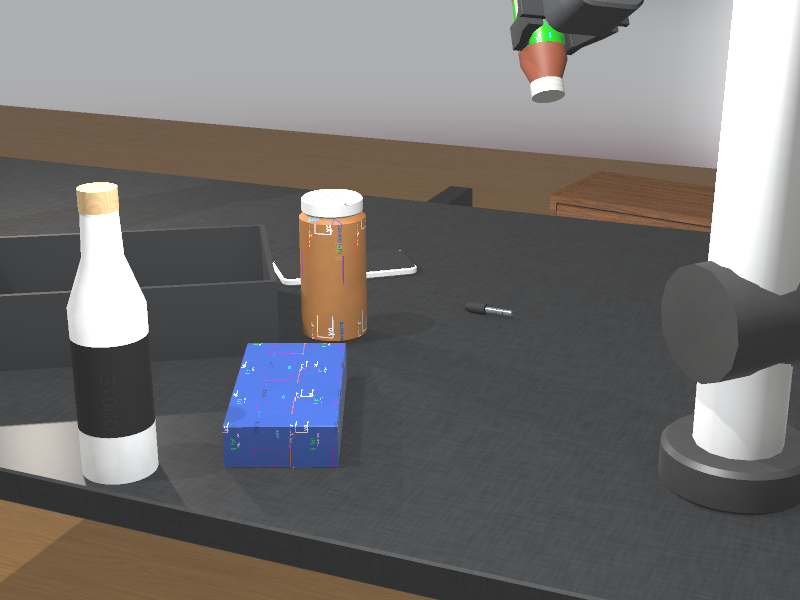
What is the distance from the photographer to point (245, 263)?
1417 mm

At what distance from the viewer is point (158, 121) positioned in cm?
644.3

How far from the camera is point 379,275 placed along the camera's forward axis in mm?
1468

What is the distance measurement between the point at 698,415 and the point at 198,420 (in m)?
0.424

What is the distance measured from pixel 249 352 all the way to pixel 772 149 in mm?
505

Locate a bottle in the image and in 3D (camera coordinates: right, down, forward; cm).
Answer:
(544,62), at (12.8, -21.1, 113.3)

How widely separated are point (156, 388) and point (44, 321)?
0.428 ft

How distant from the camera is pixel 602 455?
1040mm

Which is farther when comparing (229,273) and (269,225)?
(269,225)

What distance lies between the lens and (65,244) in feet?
4.520

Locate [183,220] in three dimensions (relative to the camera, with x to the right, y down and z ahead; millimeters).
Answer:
(-288, -106, 1698)

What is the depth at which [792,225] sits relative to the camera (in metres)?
0.894

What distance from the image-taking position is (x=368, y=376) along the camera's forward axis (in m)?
1.196

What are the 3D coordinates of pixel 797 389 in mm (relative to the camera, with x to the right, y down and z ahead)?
(363, 82, 1165)

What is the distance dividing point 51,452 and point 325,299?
1.052ft

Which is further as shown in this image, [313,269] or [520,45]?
[313,269]

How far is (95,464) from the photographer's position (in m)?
0.992

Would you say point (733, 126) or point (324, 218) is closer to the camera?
point (733, 126)
